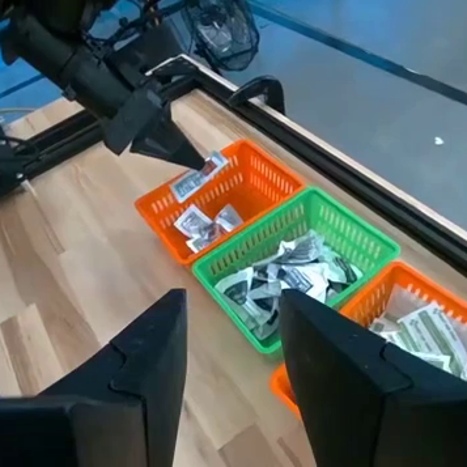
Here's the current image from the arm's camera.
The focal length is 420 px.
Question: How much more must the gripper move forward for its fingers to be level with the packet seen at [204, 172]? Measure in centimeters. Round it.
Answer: Something like 35 cm.

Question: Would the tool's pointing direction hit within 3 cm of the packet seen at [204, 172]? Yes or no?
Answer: No

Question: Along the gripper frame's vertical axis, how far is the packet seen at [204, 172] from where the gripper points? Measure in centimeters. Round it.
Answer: It's 4 cm down in the gripper's frame.

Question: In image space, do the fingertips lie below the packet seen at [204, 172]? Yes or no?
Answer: Yes.

